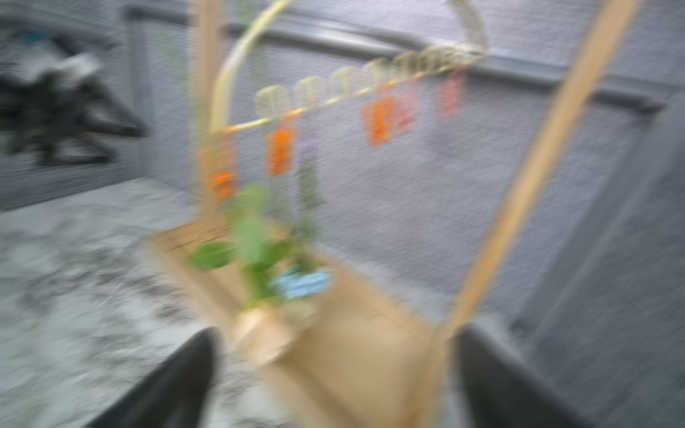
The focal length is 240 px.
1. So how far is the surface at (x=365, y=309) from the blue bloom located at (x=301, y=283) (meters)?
0.238 m.
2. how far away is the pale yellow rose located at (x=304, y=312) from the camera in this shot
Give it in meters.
0.355 m.
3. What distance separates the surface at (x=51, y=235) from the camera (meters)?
0.517 m.
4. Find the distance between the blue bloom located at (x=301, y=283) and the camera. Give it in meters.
0.307 m.
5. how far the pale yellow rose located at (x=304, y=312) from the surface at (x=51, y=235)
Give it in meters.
0.598 m.
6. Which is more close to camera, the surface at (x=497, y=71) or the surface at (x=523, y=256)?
The surface at (x=497, y=71).
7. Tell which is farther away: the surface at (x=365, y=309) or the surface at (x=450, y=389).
The surface at (x=365, y=309).
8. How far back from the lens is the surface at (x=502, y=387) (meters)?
0.065 m.
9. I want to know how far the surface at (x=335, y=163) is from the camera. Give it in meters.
0.598 m.
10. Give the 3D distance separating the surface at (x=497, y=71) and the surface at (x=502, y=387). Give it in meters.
0.488 m.
